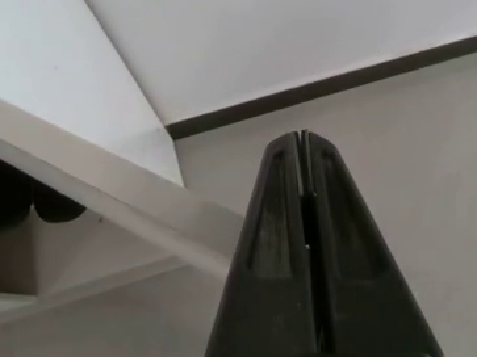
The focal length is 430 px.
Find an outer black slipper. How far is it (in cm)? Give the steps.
Pixel: (57, 209)
Edges: (33, 196), (73, 219)
Span in the image = sqrt((73 - 33)^2 + (219 - 196)^2) = 46 px
Real span ≈ 5.7 cm
Depth = focal length * real span / span in the image = 430 * 5.7 / 46 = 53.3 cm
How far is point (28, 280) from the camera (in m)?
0.747
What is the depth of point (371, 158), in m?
0.929
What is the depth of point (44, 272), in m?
0.749
